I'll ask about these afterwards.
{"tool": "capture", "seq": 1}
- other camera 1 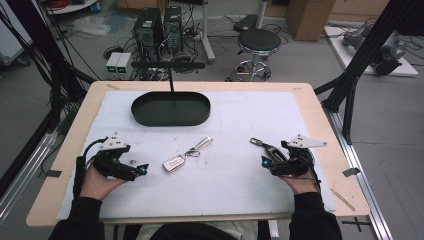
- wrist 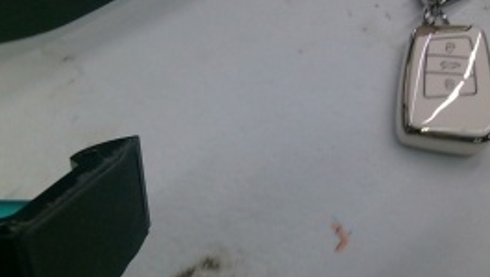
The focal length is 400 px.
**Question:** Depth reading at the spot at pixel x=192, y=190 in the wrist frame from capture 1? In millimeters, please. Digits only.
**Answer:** 167

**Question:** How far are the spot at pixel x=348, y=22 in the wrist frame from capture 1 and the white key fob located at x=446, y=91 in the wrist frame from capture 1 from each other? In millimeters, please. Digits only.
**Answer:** 69

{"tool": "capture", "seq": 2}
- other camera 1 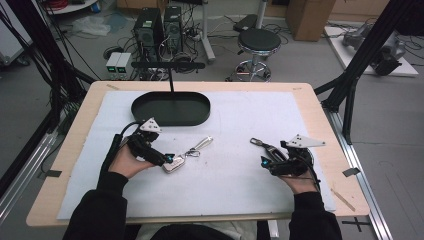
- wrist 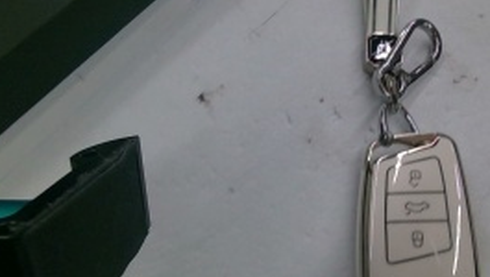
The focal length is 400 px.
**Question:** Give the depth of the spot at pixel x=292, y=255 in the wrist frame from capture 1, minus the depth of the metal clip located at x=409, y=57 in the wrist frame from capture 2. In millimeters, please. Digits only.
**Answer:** -27

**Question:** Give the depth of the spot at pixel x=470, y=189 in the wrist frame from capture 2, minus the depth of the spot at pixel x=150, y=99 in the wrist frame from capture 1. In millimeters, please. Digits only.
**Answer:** -39

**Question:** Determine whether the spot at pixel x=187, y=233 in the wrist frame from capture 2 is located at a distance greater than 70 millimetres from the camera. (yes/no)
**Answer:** yes

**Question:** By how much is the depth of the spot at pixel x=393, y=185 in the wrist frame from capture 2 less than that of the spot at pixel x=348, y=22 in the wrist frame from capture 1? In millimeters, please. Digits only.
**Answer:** 67

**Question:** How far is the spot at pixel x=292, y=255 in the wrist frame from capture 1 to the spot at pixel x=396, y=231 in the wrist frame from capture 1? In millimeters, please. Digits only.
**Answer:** 42

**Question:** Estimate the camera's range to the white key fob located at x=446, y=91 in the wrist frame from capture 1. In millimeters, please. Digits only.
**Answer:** 163

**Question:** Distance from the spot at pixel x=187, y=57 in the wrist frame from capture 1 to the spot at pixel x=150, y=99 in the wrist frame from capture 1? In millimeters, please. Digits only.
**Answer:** 28

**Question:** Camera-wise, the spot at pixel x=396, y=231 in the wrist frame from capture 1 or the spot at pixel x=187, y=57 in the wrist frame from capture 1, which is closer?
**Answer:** spot at pixel x=396, y=231 in the wrist frame from capture 1

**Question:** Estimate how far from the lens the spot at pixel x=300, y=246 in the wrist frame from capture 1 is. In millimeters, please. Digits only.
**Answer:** 153

